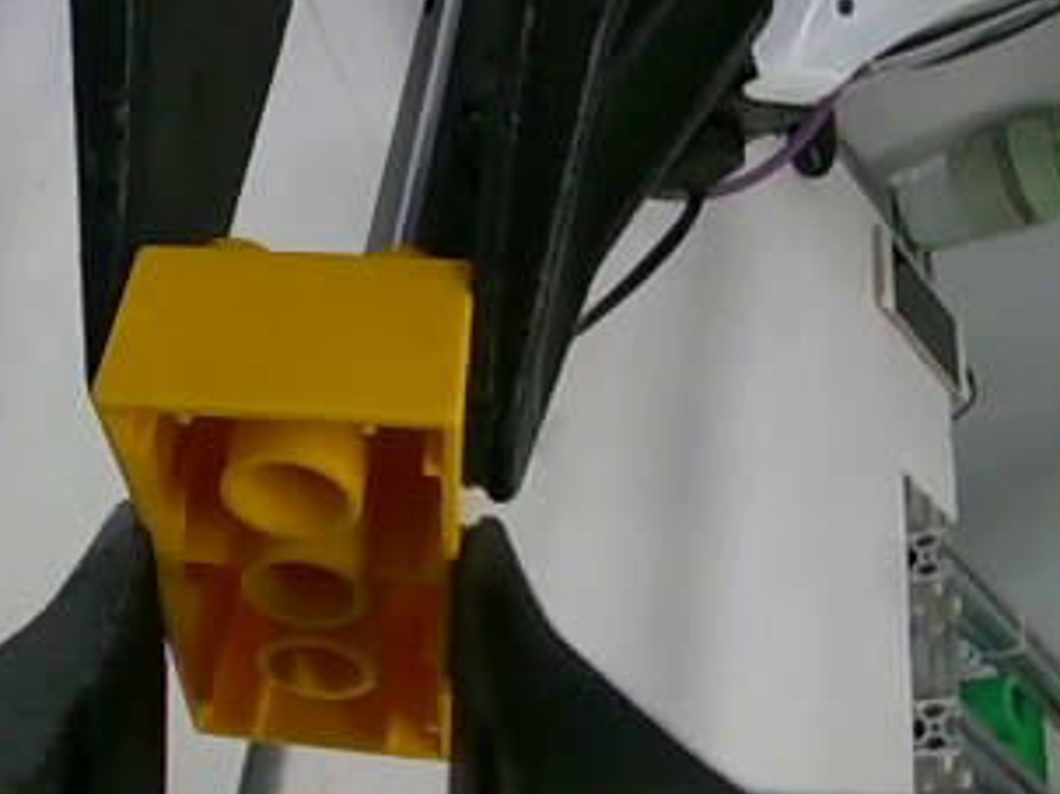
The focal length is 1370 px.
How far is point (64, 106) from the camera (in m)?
0.451
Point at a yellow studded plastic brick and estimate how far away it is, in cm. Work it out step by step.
Pixel: (278, 390)
Endpoints: (132, 489), (457, 506)
Apparent span = √((457 − 132)² + (506 − 489)²) = 325 px
Physical span ≈ 2.9 cm
Depth = focal length × physical span / apparent span = 1370 × 2.9 / 325 = 12.2 cm
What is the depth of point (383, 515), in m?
0.128
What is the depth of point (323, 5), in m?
0.574
